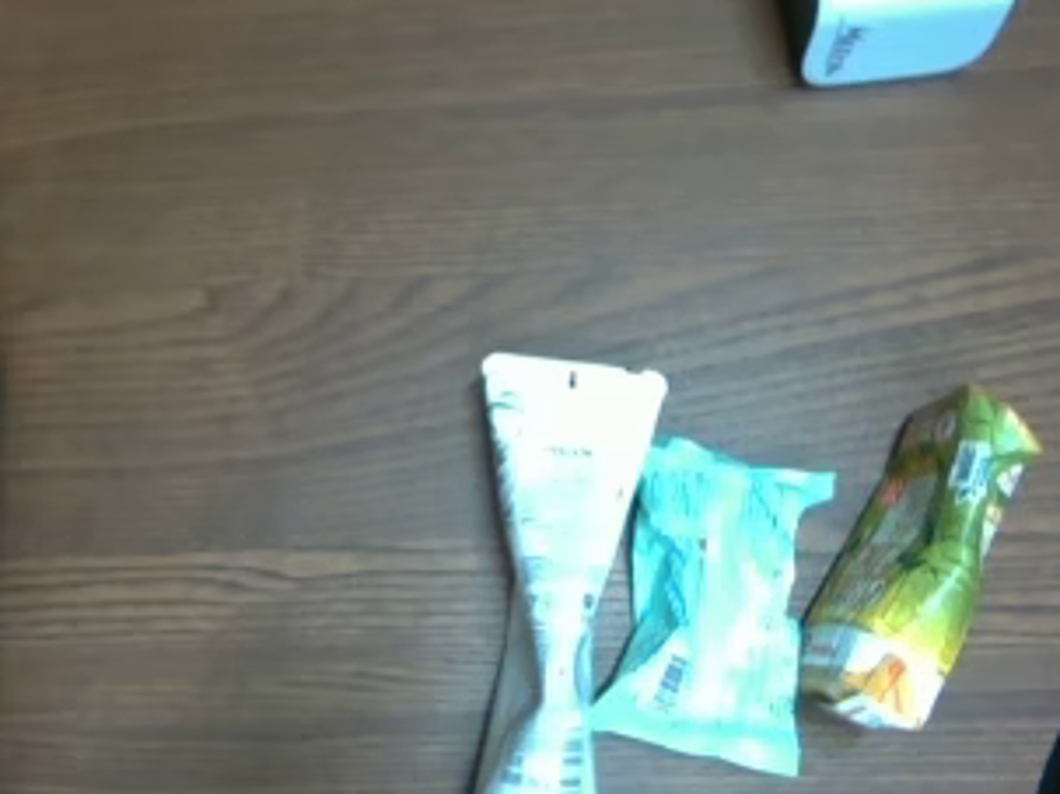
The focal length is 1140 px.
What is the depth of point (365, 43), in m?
0.563
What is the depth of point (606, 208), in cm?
53.3
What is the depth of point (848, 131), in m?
0.539
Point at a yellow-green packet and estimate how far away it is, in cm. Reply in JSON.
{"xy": [897, 596], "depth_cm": 42.5}
